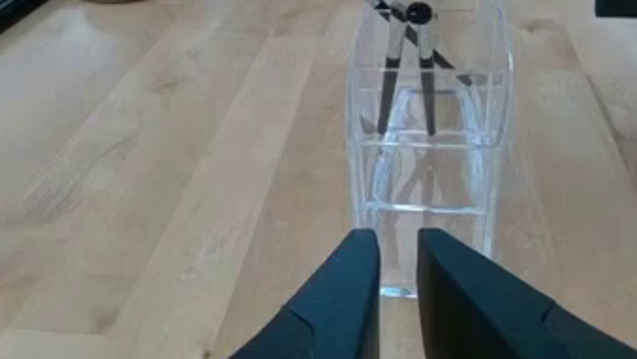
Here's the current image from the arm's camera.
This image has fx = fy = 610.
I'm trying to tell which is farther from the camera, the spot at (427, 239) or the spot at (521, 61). The spot at (521, 61)
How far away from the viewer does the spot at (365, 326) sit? 75mm
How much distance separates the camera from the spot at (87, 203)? 330mm
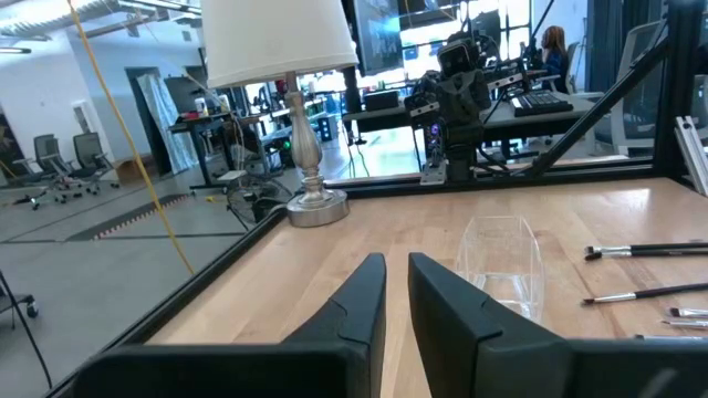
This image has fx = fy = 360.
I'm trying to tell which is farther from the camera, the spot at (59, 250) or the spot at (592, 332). The spot at (59, 250)
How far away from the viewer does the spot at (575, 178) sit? 676mm
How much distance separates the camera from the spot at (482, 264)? 464mm
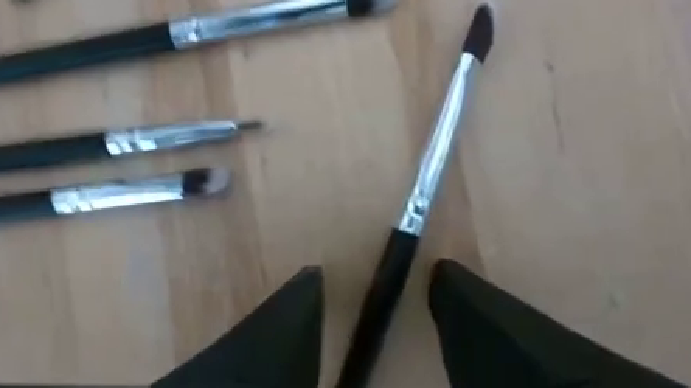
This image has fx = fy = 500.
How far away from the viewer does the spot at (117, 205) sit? 110mm
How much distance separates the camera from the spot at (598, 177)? 107mm
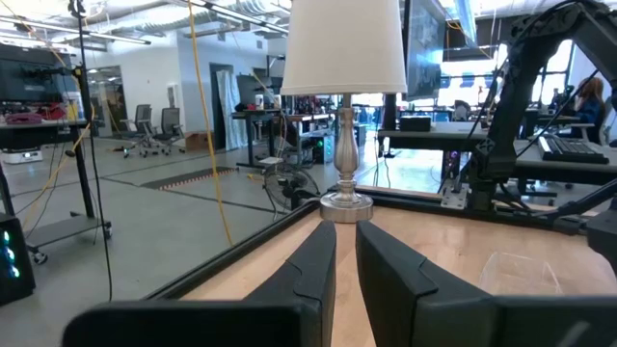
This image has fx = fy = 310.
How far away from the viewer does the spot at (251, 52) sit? 5746mm
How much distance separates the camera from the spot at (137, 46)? 5468mm
